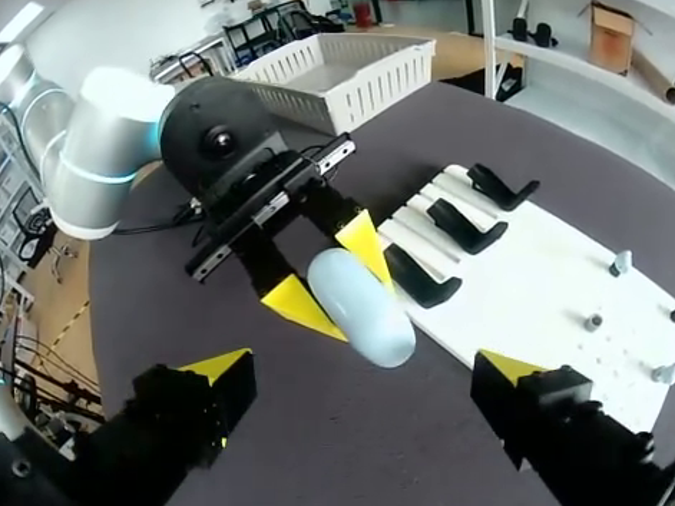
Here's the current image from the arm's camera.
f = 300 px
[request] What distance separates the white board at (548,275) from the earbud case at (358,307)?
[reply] approximately 18.3 cm
